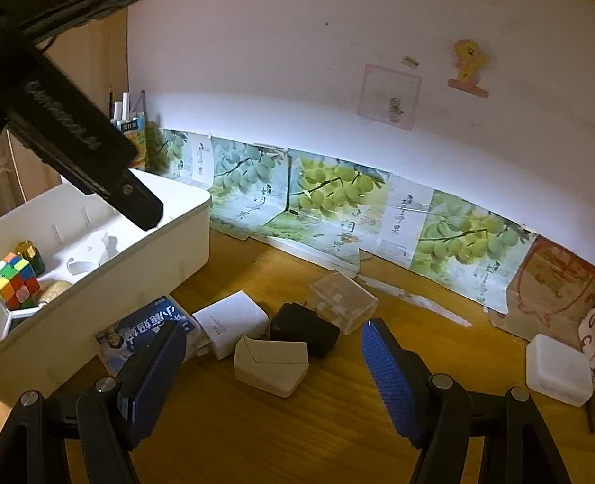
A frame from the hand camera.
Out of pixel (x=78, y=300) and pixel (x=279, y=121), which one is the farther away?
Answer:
pixel (x=279, y=121)
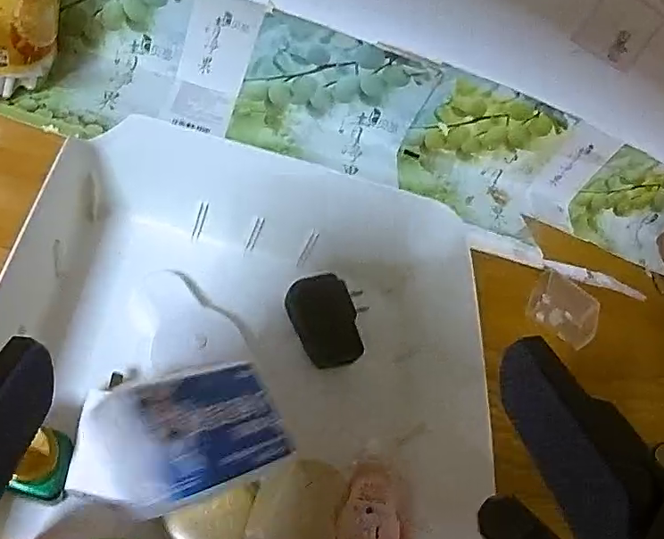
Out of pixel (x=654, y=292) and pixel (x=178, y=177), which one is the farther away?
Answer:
pixel (x=654, y=292)
